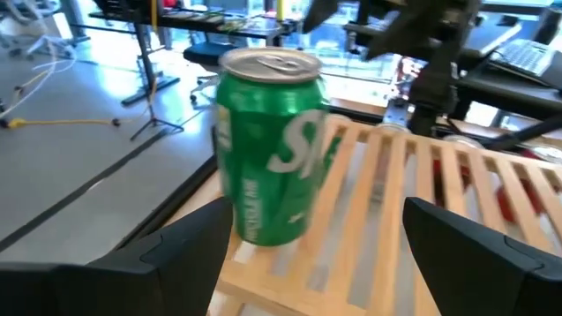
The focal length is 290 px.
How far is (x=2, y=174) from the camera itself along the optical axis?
1824 mm

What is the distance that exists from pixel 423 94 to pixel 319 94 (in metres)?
0.510

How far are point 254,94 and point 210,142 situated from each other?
212.9 centimetres

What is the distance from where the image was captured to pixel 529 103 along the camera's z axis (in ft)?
2.473

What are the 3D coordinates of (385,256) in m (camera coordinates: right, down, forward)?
(0.075, 0.071, 0.204)

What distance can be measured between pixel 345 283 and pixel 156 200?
167.3 cm

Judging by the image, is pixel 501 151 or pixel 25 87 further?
pixel 25 87

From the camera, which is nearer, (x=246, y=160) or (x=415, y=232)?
(x=415, y=232)

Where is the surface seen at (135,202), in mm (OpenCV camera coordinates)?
(-842, 258, 1647)

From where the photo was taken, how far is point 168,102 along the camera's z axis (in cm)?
274.7

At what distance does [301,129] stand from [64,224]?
1816 millimetres

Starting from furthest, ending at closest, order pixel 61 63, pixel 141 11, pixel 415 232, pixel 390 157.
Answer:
pixel 61 63
pixel 141 11
pixel 390 157
pixel 415 232

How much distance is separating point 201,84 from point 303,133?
303.5cm

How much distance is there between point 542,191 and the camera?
0.886ft

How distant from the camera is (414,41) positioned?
283 mm

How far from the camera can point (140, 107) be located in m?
2.656

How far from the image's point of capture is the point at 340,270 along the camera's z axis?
0.194 m

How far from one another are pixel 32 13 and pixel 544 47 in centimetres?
478.1

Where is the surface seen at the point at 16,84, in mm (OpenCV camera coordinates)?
(-2679, -746, 2888)

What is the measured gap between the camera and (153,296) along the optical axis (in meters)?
0.057

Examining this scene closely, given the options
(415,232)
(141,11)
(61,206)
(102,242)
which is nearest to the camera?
(415,232)

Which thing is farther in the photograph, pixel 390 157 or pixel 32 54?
pixel 32 54

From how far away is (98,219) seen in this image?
1539 millimetres
